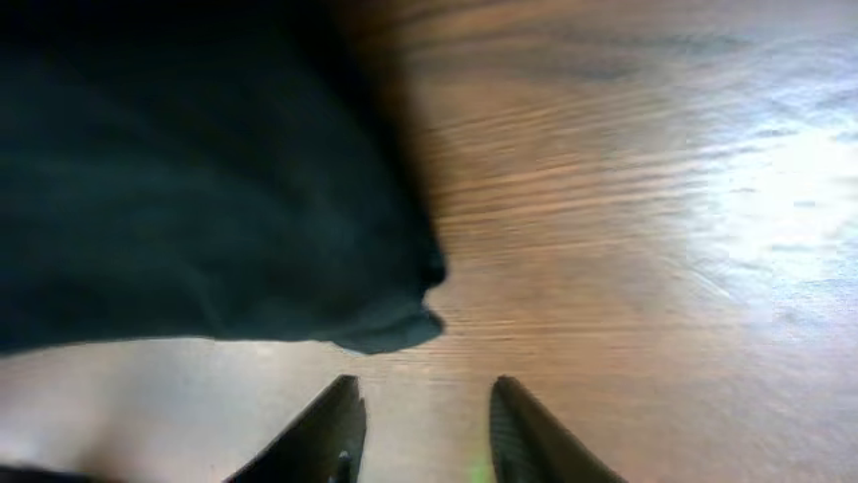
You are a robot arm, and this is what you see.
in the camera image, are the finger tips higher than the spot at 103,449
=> Yes
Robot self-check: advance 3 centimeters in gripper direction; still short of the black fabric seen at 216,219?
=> Yes
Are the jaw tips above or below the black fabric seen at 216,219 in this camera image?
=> Below
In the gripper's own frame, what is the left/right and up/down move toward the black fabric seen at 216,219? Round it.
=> 0.06 meters to the left, 0.02 meters up
